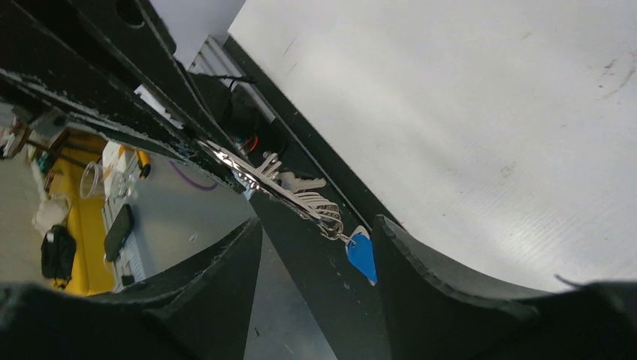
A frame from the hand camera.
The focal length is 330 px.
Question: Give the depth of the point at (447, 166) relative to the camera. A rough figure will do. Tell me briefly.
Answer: The distance between the lens and the point at (447, 166) is 0.35 m.

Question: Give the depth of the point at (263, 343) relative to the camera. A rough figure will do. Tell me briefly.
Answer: The distance between the lens and the point at (263, 343) is 0.45 m.

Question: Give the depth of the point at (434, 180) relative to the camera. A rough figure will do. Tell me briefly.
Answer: The distance between the lens and the point at (434, 180) is 0.35 m.

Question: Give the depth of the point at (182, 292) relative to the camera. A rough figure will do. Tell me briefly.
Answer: The distance between the lens and the point at (182, 292) is 0.07 m.

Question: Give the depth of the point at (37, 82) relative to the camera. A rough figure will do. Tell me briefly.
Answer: The distance between the lens and the point at (37, 82) is 0.10 m.

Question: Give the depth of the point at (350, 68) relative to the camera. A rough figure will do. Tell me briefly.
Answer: The distance between the lens and the point at (350, 68) is 0.45 m.

